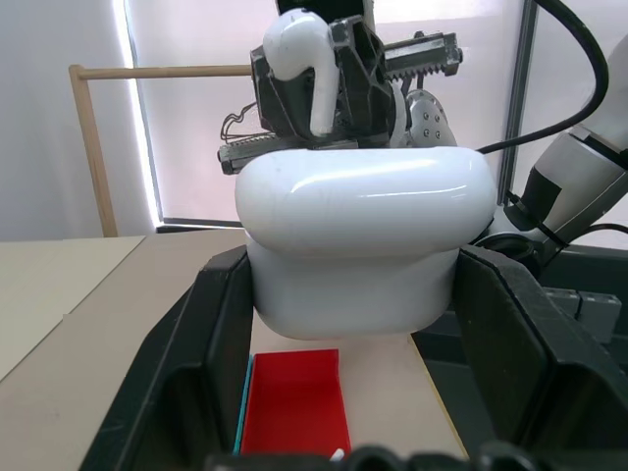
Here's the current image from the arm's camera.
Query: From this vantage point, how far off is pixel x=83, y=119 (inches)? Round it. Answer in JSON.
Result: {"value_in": 36}
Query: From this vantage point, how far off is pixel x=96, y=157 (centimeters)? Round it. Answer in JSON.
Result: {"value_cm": 96}
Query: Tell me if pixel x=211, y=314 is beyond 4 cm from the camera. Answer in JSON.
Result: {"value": true}
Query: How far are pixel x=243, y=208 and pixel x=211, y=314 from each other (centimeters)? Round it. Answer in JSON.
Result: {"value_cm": 2}
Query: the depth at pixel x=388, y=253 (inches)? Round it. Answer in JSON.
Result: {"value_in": 3}
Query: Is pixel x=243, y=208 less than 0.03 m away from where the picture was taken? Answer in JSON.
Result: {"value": false}
